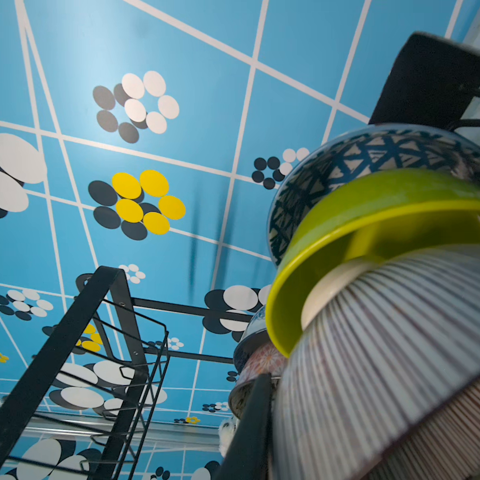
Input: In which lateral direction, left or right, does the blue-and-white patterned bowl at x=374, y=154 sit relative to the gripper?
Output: I'm going with right.
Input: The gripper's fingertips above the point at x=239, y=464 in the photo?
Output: Yes.
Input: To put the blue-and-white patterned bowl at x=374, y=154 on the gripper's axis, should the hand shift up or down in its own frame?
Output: It's up.
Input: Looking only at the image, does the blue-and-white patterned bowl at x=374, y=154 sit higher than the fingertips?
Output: Yes.
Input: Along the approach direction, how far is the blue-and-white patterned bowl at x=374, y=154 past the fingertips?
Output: Approximately 0.054 m.
